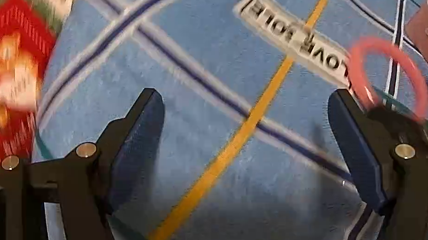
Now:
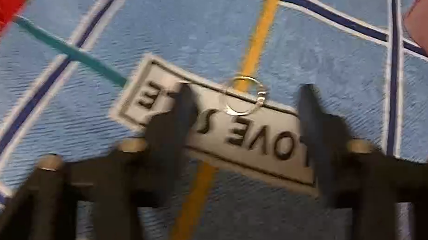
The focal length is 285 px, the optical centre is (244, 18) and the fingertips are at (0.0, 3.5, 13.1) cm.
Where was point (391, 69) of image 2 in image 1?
[394, 48]
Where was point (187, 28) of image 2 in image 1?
out of view
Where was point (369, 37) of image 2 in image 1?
[383, 28]
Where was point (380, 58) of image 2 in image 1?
[388, 41]
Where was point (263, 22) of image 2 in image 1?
out of view
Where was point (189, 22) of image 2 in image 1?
out of view
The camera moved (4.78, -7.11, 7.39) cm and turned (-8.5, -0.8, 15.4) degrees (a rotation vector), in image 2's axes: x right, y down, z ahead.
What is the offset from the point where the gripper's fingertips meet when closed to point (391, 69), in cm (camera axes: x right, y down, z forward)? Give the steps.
Same point in image 1: (394, 48)
Lens distortion: too large to triangulate
Depth by eye ≈ 14.3 cm
Right of the camera ≈ 8.3 cm
Down from the camera ≈ 2.9 cm
From the fingertips = (right, down, depth) − fingertips = (8.3, 2.9, 14.3) − (0.0, 3.5, 13.1) = (8.3, -0.6, 1.2) cm
Would the fingertips close on that exact spot? no
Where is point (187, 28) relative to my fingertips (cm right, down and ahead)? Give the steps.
Same point in image 1: out of view, so can't triangulate
Depth by eye ≈ 14.0 cm
Right of the camera = (x − centre x) × depth / focal length = (187 − 244) × 14.0 / 285 = -2.8 cm
Down from the camera = (y − centre y) × depth / focal length = (28 − 18) × 14.0 / 285 = 0.5 cm
From the fingertips = (right, down, depth) − fingertips = (-2.8, 0.5, 14.0) − (0.0, 3.5, 13.1) = (-2.8, -3.0, 0.9) cm
Would the fingertips close on that exact spot? no
